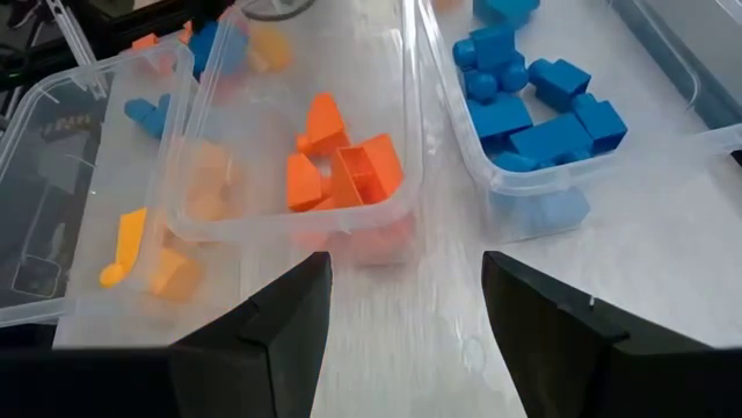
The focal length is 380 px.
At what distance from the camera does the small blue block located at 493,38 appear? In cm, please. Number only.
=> 36.7
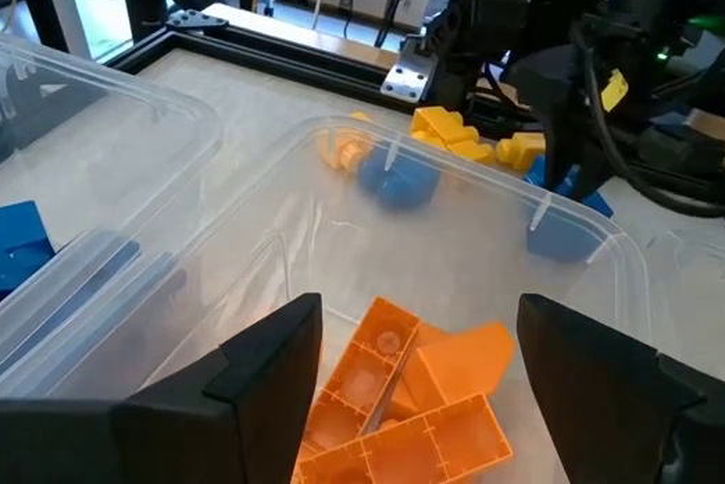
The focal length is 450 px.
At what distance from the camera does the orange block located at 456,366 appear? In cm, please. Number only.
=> 24.1
